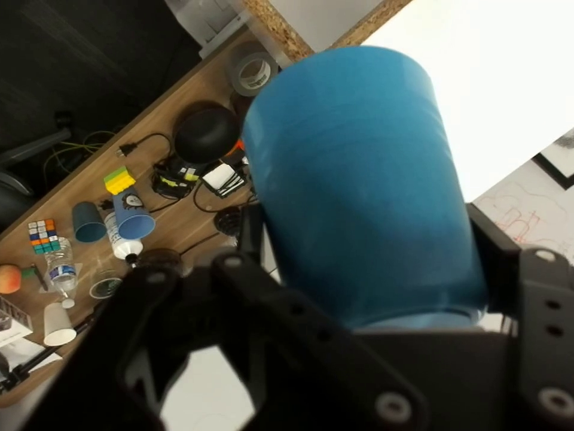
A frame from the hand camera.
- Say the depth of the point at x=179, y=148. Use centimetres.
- Around 93.2 cm.
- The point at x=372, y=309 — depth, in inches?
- 4.7 in or so.
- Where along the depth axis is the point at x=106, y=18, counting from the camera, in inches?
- I'd say 45.9 in.
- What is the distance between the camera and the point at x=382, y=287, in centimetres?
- It's 12.1 cm away.
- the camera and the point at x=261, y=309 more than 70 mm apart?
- Yes.
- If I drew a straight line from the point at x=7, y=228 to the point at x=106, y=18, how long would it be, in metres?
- It's about 0.603 m.
